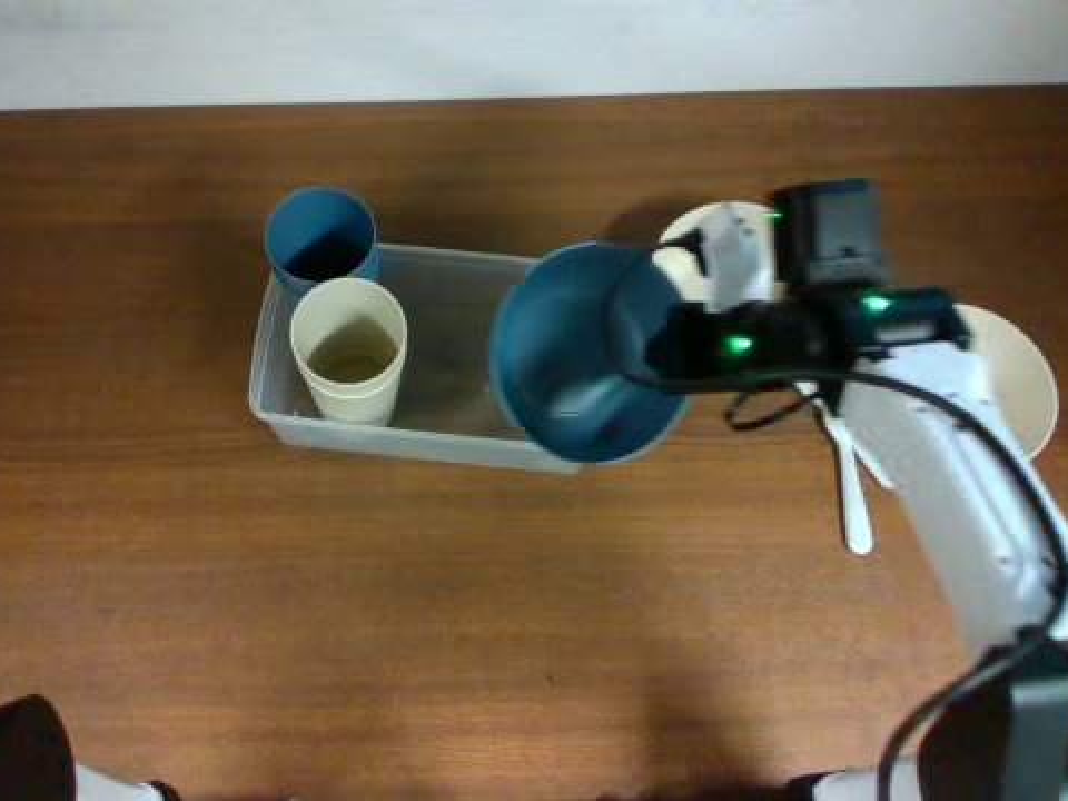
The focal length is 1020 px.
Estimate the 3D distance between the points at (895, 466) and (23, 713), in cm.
44.8
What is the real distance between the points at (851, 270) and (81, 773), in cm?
54.3
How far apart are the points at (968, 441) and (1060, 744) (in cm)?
14.7
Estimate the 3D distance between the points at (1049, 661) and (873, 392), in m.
0.168
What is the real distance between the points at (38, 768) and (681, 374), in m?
0.475
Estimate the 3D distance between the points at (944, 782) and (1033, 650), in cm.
9.3
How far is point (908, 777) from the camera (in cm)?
55.6
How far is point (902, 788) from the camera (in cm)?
56.7
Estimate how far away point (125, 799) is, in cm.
63.6
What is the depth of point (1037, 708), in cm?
41.5
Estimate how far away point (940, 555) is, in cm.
50.3
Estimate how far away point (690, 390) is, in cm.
71.8
